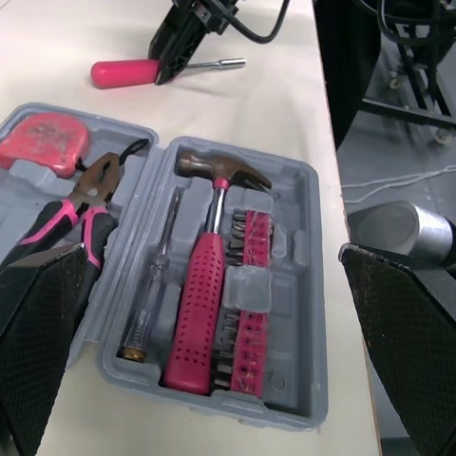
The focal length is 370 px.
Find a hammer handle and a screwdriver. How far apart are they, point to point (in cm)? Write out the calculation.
Hammer handle: pixel (186, 372), depth ≈ 19.0 cm
Screwdriver: pixel (134, 349), depth ≈ 19.6 cm
Difference in the image plane ≈ 2.9 cm
Depth difference = 19.6 - 19.0 = 0.6 cm
Total distance = √(difference in the image plane² + depth difference²) = √(2.9² + 0.6²) = 3.0 cm
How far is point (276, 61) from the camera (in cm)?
44.5
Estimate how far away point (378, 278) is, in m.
0.086
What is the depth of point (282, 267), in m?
0.245
